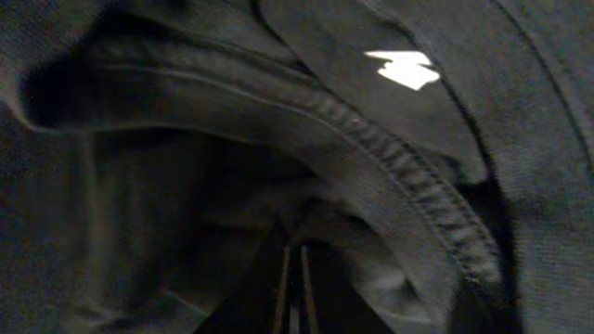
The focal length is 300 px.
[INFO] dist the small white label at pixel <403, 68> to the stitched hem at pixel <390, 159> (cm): 2.5
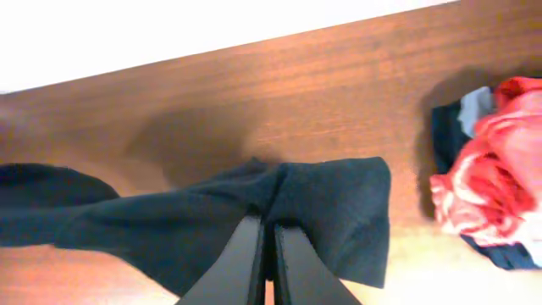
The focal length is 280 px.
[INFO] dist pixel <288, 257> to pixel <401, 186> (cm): 46.2
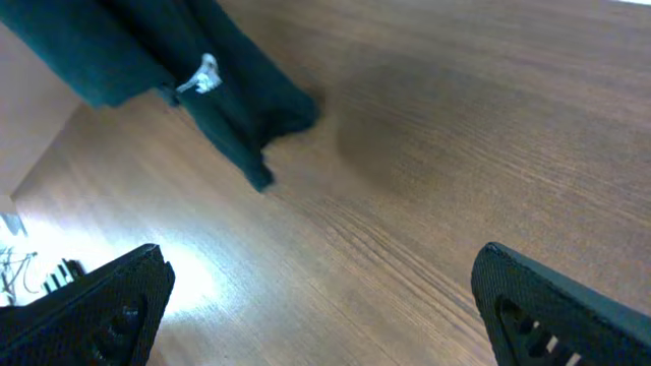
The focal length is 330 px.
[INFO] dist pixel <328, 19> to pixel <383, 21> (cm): 10.9
